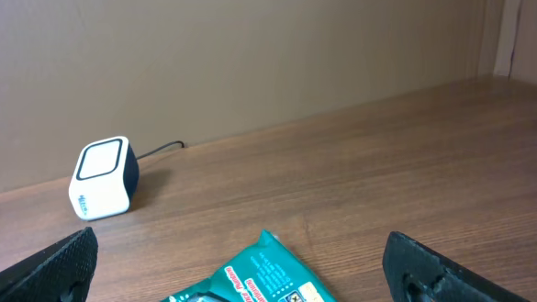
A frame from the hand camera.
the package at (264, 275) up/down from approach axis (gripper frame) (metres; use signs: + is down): 0.16
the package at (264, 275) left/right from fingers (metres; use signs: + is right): 0.02
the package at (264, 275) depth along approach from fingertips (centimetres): 12
